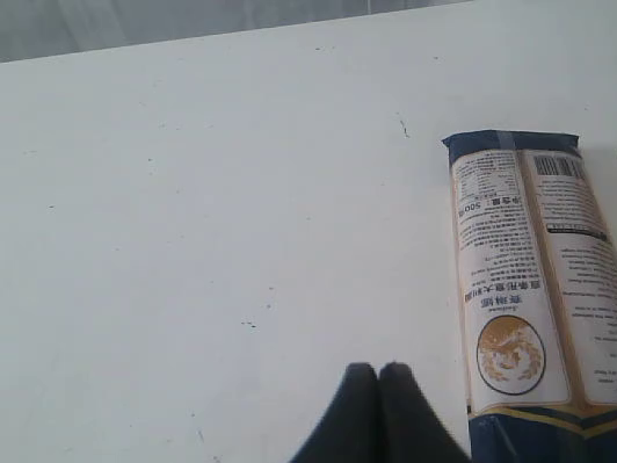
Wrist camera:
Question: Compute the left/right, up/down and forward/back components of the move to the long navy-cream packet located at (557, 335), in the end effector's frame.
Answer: It's 0.082 meters right, 0.052 meters down and 0.125 meters forward in the gripper's frame.

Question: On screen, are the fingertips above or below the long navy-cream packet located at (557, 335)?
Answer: In the 2D image, the fingertips are below the long navy-cream packet located at (557, 335).

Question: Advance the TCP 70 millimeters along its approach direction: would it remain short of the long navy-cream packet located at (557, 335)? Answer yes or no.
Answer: Yes

